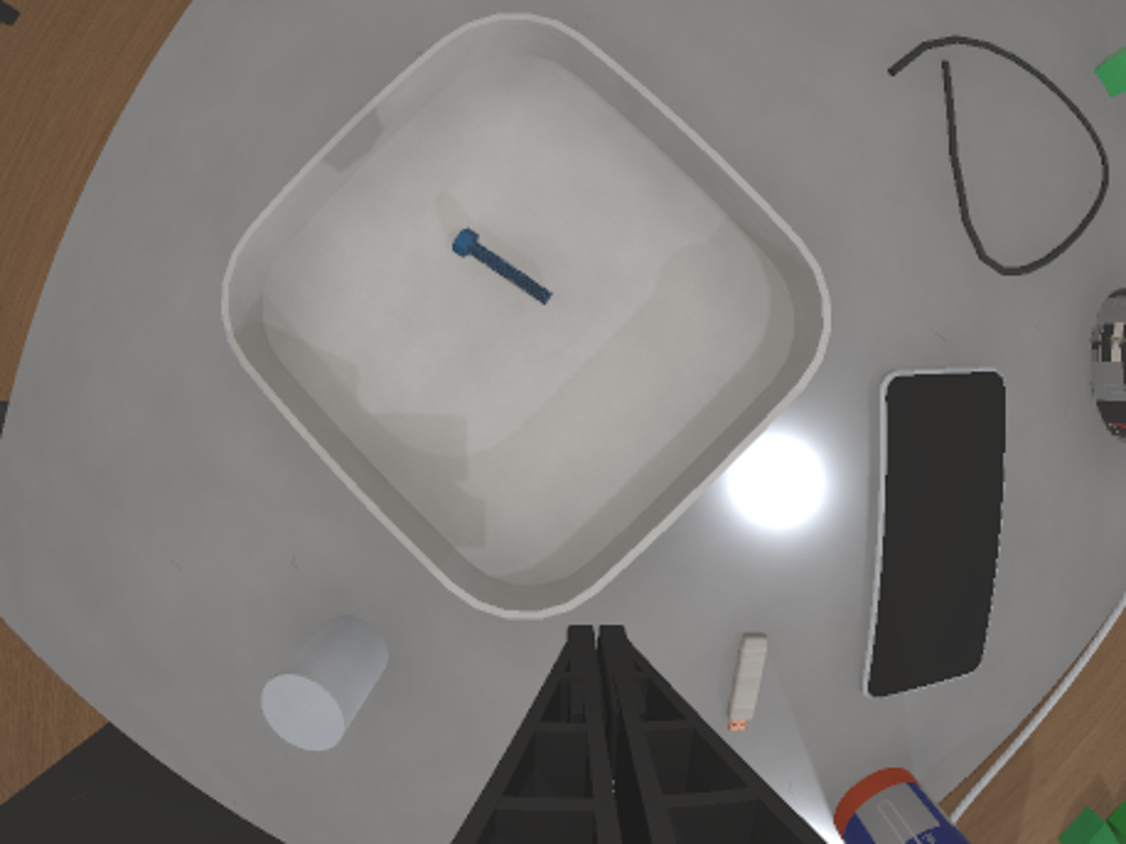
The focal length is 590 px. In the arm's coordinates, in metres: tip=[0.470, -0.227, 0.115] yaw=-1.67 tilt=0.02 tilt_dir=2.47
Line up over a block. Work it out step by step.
Block: pixel (1122, 70)
Going straight down, the gripper lands at: (585, 557)
Gap right in the picture ~ 0.318 m
Gap up in the picture ~ 0.258 m
Picture right, in the arm's axes = (cos(yaw), sin(yaw)) = (cos(-1.67), sin(-1.67)) = (-0.099, -0.995)
Picture up, in the arm's axes = (-sin(yaw), cos(yaw)) = (0.995, -0.099)
Move = gap right * picture right + gap up * picture up = 0.318 * (-0.099, -0.995) + 0.258 * (0.995, -0.099) = (0.225, -0.342) m
Target = tip + move = (0.470, -0.227) + (0.225, -0.342) = (0.695, -0.569) m
Distance to move = sqrt(0.225**2 + (-0.342)**2) = 0.409 m
Lined up already (within 0.02 m)? 0.409 >= 0.02, so no
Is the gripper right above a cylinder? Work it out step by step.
Cylinder: pixel (325, 682)
Going straight down, the gripper lands at: (585, 557)
Gap right in the picture ~ -0.089 m
Gap up in the picture ~ -0.035 m
Picture right, in the arm's axes = (cos(yaw), sin(yaw)) = (cos(-1.67), sin(-1.67)) = (-0.099, -0.995)
Picture up, in the arm's axes = (-sin(yaw), cos(yaw)) = (0.995, -0.099)
Move = gap right * picture right + gap up * picture up = -0.089 * (-0.099, -0.995) + (-0.035) * (0.995, -0.099) = (-0.026, 0.092) m
Target = tip + move = (0.470, -0.227) + (-0.026, 0.092) = (0.444, -0.135) m
Distance to move = sqrt((-0.026)**2 + 0.092**2) = 0.096 m
Lined up (within 0.02 m)? 0.096 >= 0.02, so no
